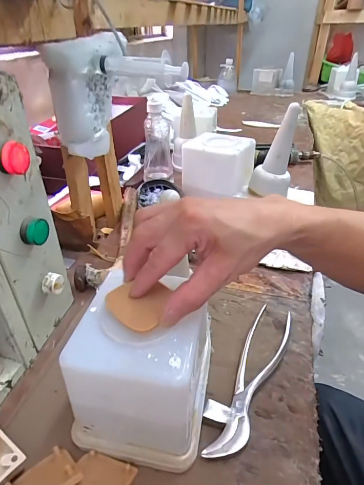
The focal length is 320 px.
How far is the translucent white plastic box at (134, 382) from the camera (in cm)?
29.3
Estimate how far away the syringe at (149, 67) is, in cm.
37.1
